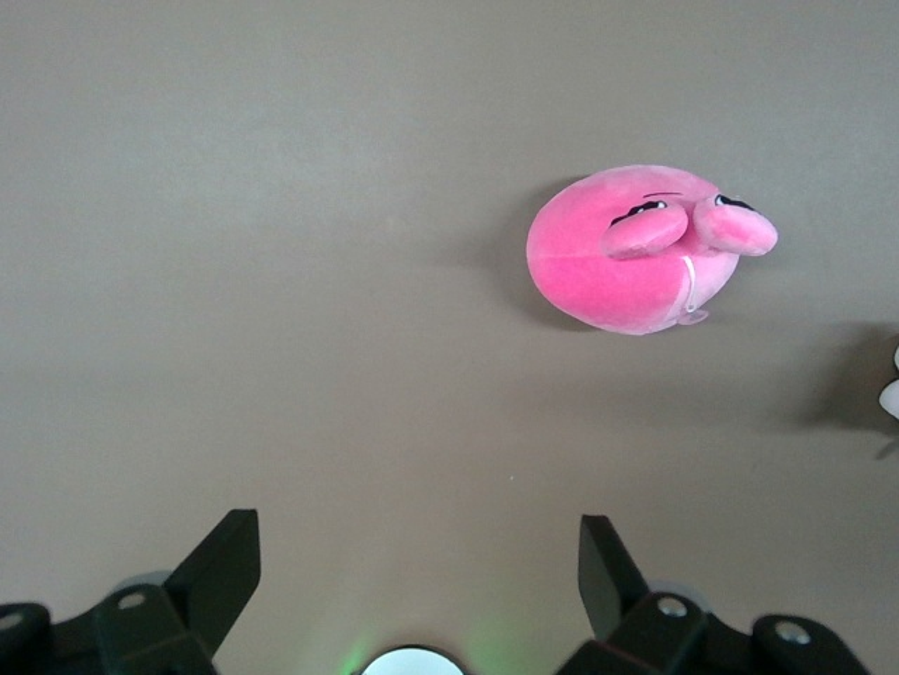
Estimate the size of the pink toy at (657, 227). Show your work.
True size ≈ 16.1 cm
Opposite edges: (572, 315), (703, 180)
Size in pixels = √((703 - 572)² + (315 - 180)²) = 188 px
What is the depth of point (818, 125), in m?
0.53
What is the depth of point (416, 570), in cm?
65.8
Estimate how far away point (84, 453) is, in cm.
65.3
